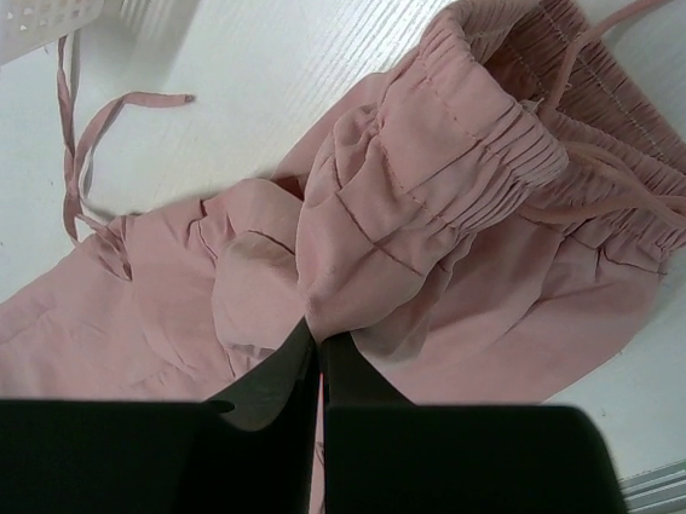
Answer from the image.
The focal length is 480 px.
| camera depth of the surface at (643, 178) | 208 mm |
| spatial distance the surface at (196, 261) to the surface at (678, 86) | 307 mm |
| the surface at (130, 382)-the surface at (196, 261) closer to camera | the surface at (196, 261) |
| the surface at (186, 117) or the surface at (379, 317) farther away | the surface at (186, 117) |
